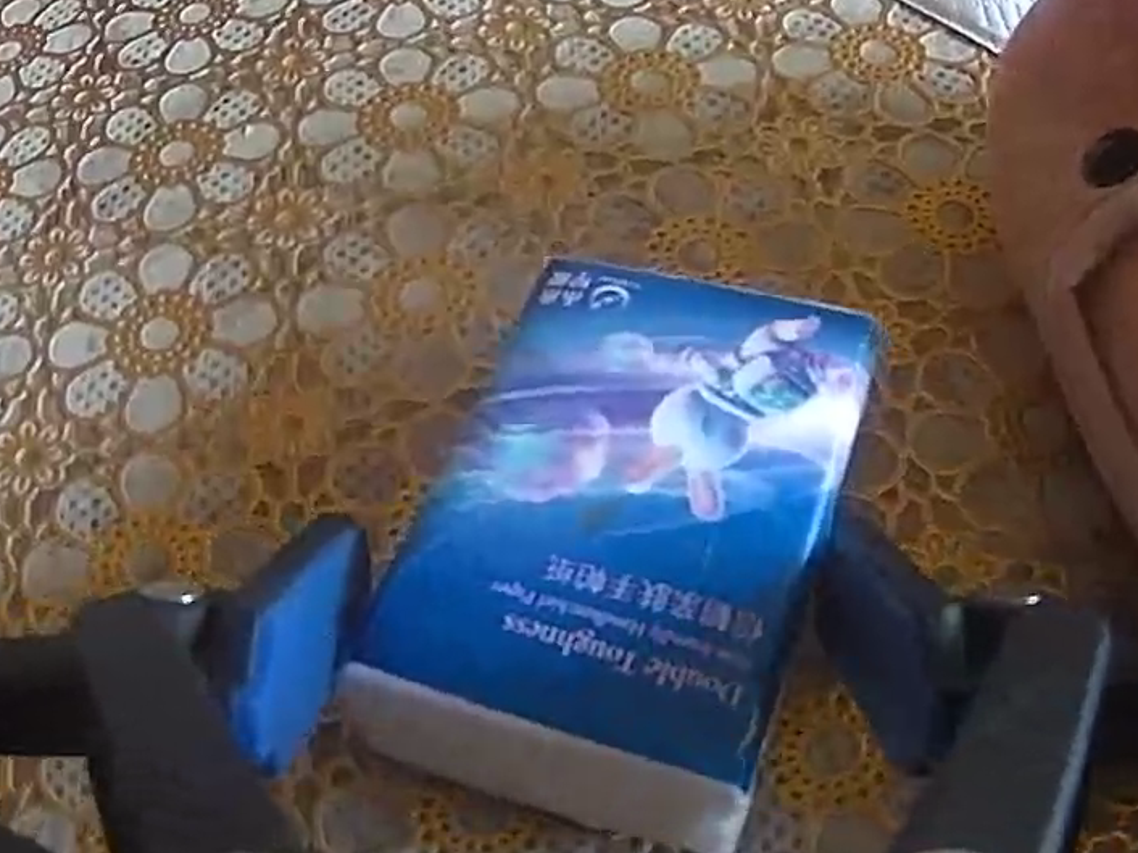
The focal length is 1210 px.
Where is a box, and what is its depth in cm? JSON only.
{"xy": [577, 634], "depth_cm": 13.0}
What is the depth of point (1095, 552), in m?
0.17
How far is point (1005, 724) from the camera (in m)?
0.08
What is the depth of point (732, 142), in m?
0.22
